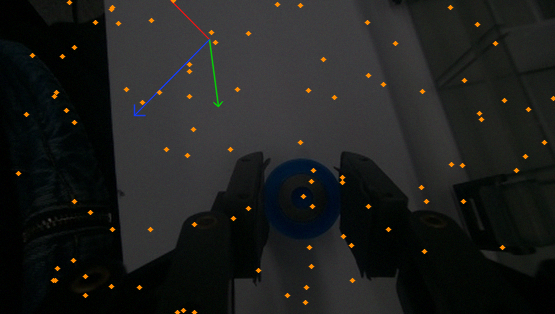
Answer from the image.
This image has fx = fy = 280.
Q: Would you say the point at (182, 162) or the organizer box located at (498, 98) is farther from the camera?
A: It's the point at (182, 162).
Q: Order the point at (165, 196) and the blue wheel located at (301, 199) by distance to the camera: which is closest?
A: It's the blue wheel located at (301, 199).
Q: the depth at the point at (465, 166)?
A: 121 mm or so.
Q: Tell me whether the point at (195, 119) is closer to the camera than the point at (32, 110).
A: yes
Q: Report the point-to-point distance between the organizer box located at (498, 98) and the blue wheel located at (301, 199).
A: 75 mm
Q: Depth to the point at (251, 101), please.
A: Close to 130 mm.
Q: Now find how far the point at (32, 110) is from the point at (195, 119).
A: Roughly 131 mm in a straight line.
